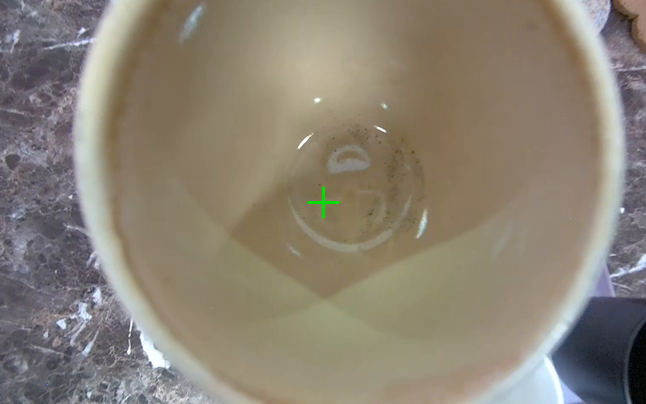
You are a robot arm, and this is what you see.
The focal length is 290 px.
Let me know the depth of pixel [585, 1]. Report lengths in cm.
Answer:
28.8 centimeters
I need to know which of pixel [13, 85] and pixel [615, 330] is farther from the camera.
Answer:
pixel [13, 85]
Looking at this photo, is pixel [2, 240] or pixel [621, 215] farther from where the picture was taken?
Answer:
pixel [2, 240]
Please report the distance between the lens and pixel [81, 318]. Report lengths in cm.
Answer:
29.5 centimeters
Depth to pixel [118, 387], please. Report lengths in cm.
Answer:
28.0 centimeters
